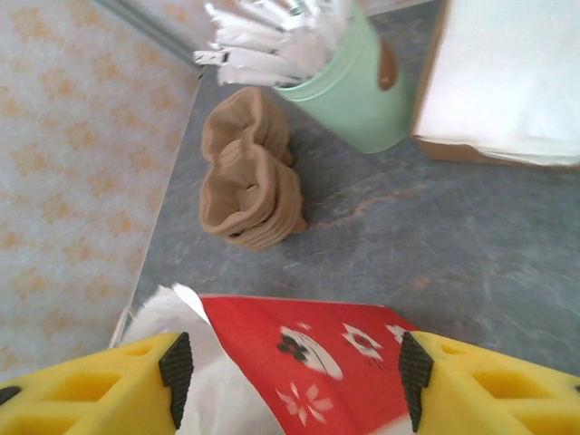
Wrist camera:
Is the brown cup carrier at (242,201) narrow enough for a 200 millimeters grip? Answer: Yes.
Please state whether the green cup is down or up from the brown cup carrier in the image frame. Answer: Up.
Which way, left or right, should the brown cup carrier be dragged across the image to reach the green cup? Answer: Right.
